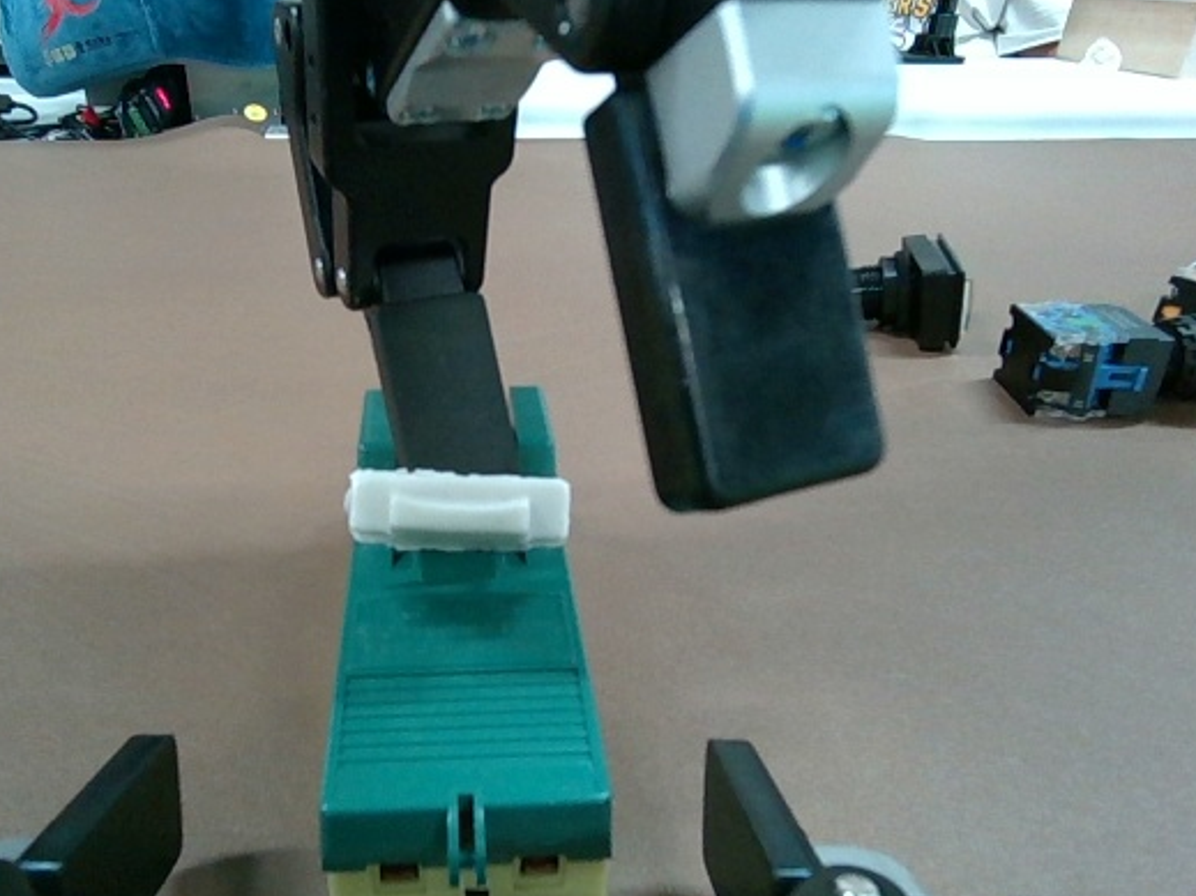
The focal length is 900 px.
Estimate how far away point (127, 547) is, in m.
0.228
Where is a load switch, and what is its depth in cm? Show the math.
Position in the image: (455, 717)
Edges: (334, 718), (595, 712)
Span in pixels = sqrt((595 - 334)**2 + (718 - 712)**2) = 261 px
Real span ~ 4.1 cm
Depth = focal length * real span / span in pixels = 900 * 4.1 / 261 = 14.1 cm
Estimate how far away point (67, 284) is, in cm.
39.6
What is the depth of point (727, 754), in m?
0.140
